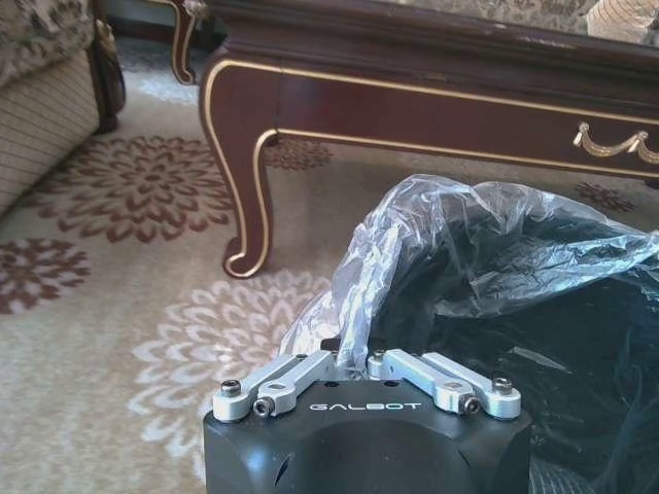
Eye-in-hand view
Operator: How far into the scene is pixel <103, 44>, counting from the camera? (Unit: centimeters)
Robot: It's 112.9 centimeters away.
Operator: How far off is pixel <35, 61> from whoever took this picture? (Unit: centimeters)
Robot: I'd say 76.5 centimeters.
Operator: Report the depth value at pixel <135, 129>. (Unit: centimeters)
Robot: About 132.7 centimeters from the camera.
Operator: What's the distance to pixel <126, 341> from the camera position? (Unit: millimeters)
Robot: The camera is 660 millimeters from pixel <126, 341>.
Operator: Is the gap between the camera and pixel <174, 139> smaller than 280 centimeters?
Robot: Yes.
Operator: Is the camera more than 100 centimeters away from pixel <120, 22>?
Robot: Yes.
